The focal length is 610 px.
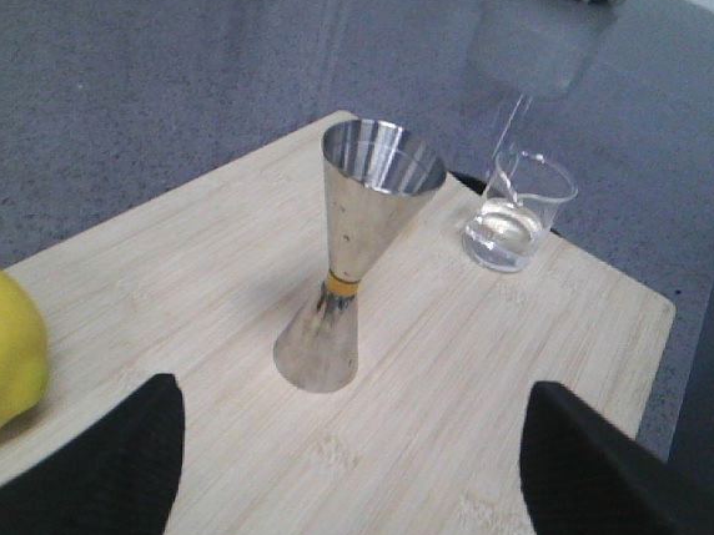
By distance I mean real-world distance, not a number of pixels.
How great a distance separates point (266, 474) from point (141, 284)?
0.113 meters

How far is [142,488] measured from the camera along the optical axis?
3.67 inches

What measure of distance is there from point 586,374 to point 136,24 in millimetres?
445

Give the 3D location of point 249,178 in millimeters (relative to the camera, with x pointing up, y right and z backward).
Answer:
(55, -66, -377)

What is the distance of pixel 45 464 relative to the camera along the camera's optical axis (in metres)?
0.081

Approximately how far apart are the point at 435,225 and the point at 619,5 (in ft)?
2.707

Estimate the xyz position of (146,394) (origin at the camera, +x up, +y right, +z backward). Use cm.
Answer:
(-2.1, -3.4, -10.2)

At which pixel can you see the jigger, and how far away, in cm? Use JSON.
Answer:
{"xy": [356, 252], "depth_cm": 22.9}

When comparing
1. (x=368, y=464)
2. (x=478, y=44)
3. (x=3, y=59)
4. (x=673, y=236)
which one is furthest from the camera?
(x=478, y=44)

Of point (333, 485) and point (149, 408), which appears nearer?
point (149, 408)

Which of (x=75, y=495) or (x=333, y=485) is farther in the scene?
(x=333, y=485)

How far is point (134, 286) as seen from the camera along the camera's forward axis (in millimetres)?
293

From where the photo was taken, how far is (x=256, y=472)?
9.47 inches

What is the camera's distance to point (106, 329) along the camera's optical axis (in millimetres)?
270

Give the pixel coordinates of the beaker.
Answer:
(519, 212)

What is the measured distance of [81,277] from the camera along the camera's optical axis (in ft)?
0.942

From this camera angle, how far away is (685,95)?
771 mm

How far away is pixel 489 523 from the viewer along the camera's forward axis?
253 mm

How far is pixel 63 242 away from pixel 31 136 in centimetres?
11.7
